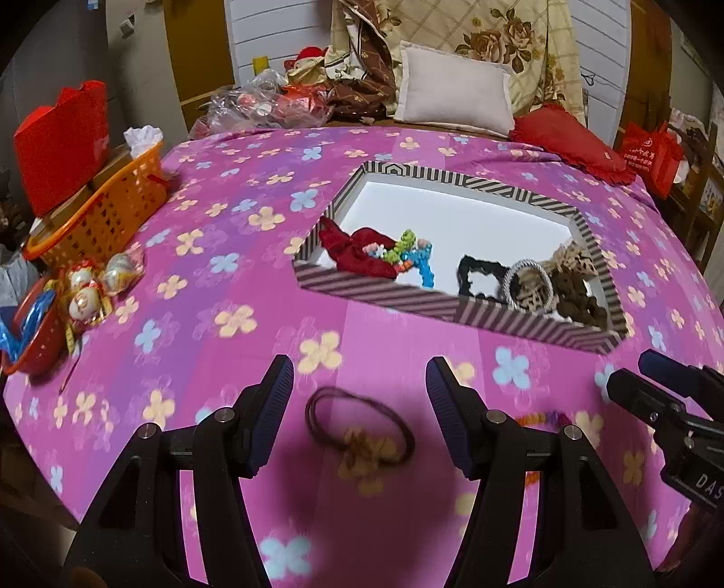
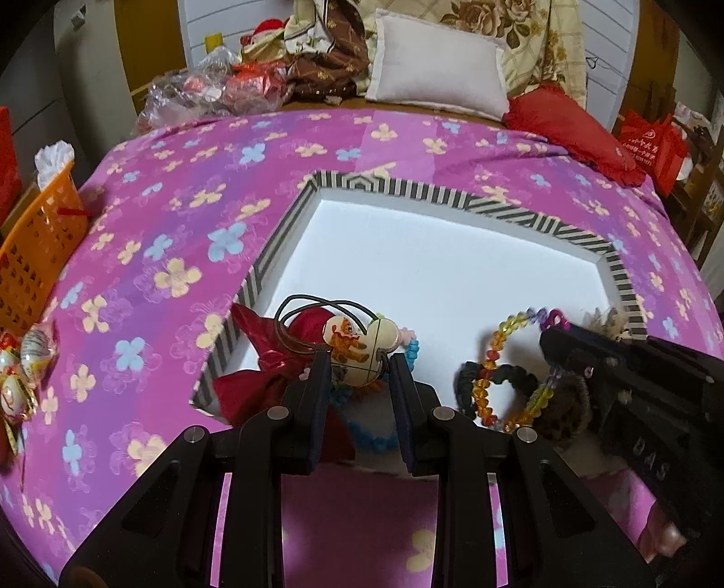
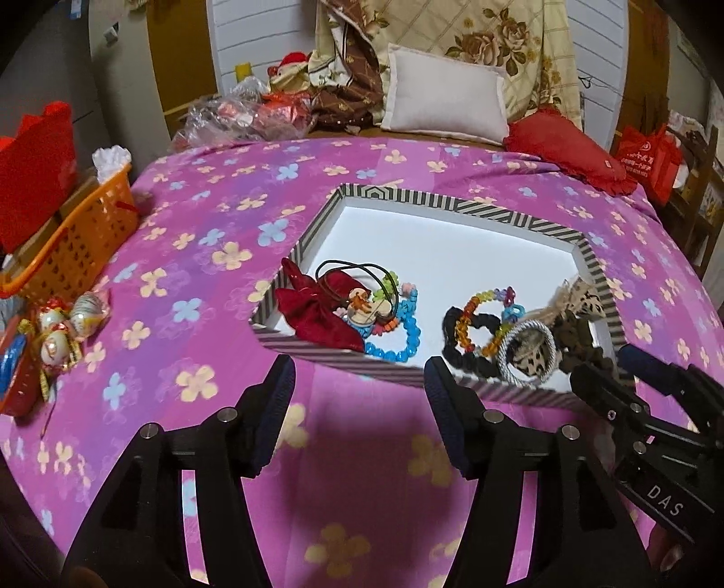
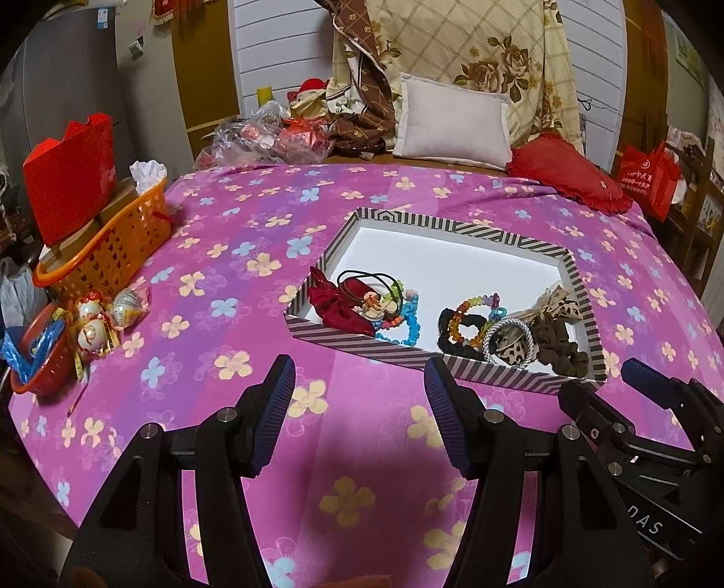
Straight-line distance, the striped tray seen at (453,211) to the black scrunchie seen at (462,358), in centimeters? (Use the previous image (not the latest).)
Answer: 19.5 centimeters
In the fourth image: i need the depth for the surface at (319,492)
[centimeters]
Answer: 17.4 centimeters
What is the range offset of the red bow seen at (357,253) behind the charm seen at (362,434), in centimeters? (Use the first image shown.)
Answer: 6.1 centimeters
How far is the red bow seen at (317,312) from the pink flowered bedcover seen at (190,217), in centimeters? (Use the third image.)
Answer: 33.4 centimeters
